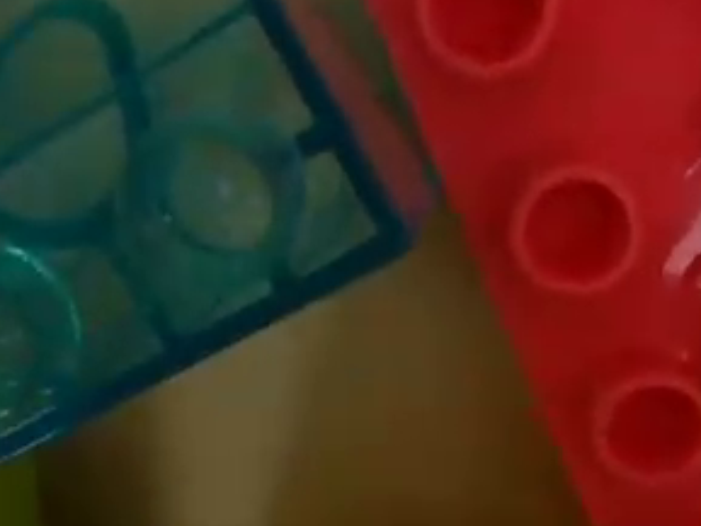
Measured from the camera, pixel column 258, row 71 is 5 cm away.
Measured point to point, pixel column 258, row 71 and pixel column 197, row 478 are 5 cm apart.
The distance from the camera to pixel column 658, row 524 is 7 cm.
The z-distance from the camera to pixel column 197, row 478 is 9 cm.
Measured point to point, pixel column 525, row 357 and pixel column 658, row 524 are 2 cm apart.
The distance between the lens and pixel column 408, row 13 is 7 cm.
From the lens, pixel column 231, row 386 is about 9 cm away.
